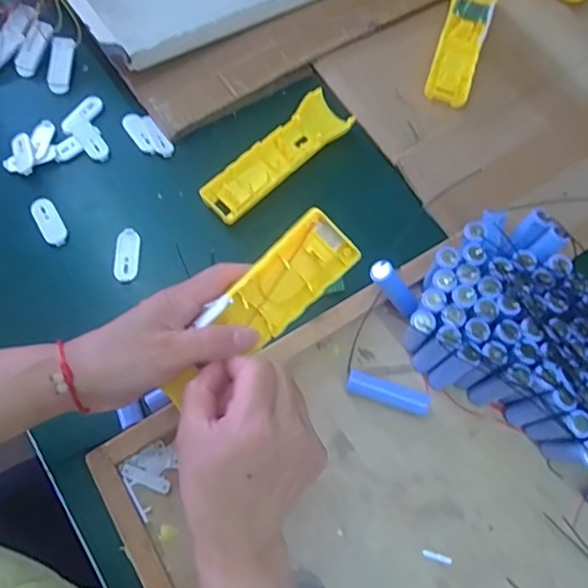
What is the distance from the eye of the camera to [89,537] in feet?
1.30

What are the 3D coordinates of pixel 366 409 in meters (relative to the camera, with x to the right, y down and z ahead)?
(0.058, 0.092, 0.437)

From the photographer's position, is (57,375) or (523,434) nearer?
(57,375)

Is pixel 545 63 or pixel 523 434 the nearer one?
pixel 523 434

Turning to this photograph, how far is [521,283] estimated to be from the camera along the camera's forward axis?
406 millimetres

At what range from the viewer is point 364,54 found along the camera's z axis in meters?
0.56

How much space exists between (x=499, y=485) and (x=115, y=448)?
29.1 centimetres

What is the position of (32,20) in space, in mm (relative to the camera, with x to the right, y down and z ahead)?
(-266, -279, 556)

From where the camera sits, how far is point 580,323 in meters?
0.40

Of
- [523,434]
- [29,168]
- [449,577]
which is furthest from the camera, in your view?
[29,168]

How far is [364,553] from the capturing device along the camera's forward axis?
1.296 feet

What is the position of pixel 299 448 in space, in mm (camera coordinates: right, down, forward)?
(3, 82, 291)

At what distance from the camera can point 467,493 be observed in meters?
0.41

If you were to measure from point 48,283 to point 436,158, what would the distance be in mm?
374

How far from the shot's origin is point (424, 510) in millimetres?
409

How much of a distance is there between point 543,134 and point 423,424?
0.31 metres

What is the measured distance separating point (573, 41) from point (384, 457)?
48.7 cm

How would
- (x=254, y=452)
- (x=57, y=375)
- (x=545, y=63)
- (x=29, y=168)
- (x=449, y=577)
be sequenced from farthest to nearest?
1. (x=545, y=63)
2. (x=29, y=168)
3. (x=449, y=577)
4. (x=57, y=375)
5. (x=254, y=452)

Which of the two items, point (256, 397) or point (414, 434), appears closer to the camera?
point (256, 397)

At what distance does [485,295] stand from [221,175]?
25.5 cm

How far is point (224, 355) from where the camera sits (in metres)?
0.32

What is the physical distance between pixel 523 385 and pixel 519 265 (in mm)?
91

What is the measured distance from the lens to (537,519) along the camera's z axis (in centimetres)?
40.6
